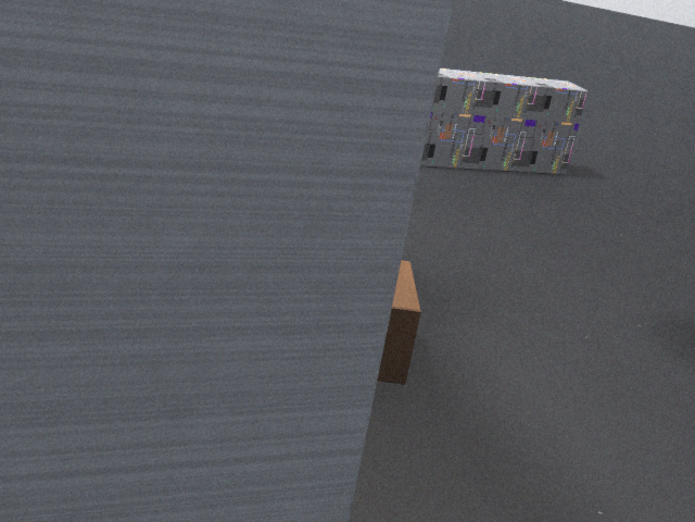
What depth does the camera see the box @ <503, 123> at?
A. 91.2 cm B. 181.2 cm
A

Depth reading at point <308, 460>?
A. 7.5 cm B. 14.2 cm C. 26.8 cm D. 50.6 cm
C

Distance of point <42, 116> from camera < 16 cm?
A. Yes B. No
B

